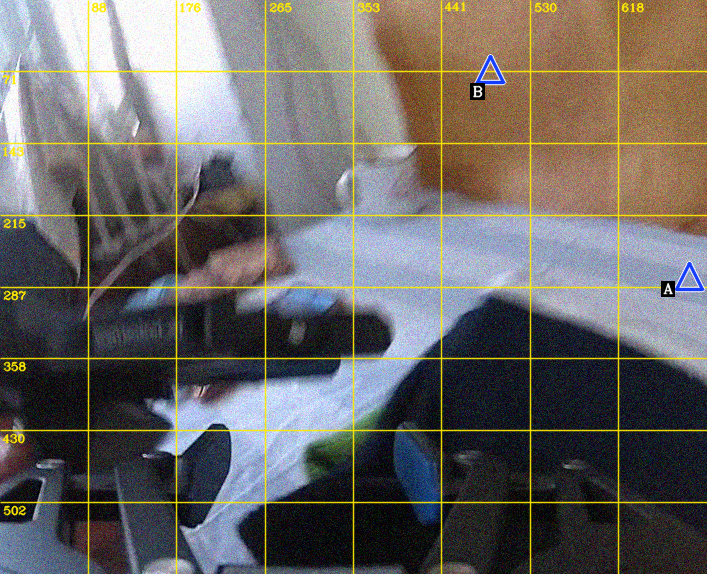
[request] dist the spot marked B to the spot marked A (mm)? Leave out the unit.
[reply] 361
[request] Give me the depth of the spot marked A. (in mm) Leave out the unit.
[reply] 347
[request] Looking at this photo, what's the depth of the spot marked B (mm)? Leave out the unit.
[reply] 560
